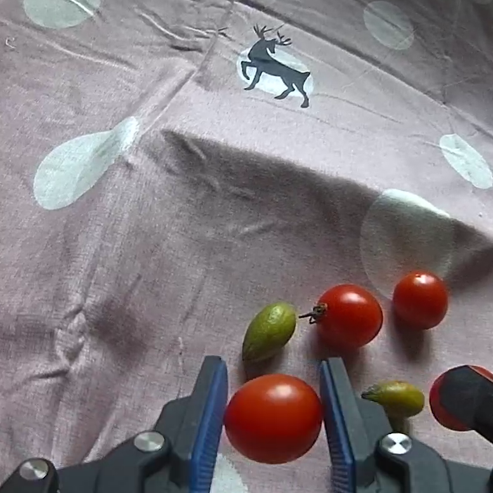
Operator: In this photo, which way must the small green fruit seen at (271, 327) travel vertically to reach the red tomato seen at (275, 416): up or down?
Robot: Down
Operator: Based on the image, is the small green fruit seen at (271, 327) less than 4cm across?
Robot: Yes
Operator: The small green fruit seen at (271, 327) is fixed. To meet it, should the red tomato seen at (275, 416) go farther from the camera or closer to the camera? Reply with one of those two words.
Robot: Farther
